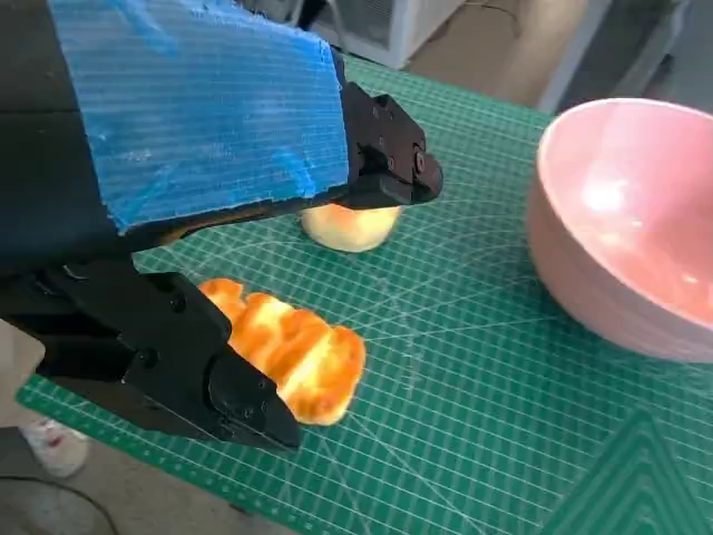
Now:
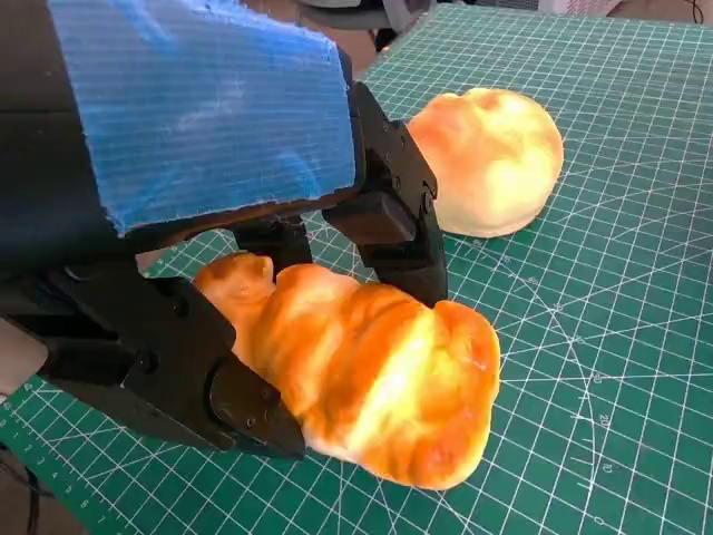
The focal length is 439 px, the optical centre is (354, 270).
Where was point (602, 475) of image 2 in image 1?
[416, 382]
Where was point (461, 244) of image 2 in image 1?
[341, 256]
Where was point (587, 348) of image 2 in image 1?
[412, 318]
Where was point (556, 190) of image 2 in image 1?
[398, 218]
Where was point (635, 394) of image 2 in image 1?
[433, 340]
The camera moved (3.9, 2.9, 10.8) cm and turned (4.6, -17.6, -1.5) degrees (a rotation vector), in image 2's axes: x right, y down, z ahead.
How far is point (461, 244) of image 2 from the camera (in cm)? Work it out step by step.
Match in image 1: (341, 256)
Lens distortion: small
Corrected for the turn = (341, 256) rotated by (-4.6, 17.6, 1.5) degrees = (479, 293)
Parallax in y = 293 − 244 = 49 px
Pixels from centre = 293 − 270 = 23 px
Depth = (focal length × move down − pixels from centre × move ahead) / parallax = (439 × 2.9 − 23 × 10.8) / 49 = (1273.1 − 248.4) / 49 = 1024.7 / 49 = 20.9 cm
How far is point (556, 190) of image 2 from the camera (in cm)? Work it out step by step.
Match in image 1: (398, 218)
Lens distortion: small
Corrected for the turn = (398, 218) rotated by (-4.6, 17.6, 1.5) degrees = (544, 254)
Parallax in y = 254 − 190 = 64 px
Pixels from centre = 254 − 270 = -16 px
Depth = (focal length × move down − pixels from centre × move ahead) / parallax = (439 × 2.9 − (-16) × 10.8) / 64 = (1273.1 − (-172.8)) / 64 = 1445.9 / 64 = 22.6 cm
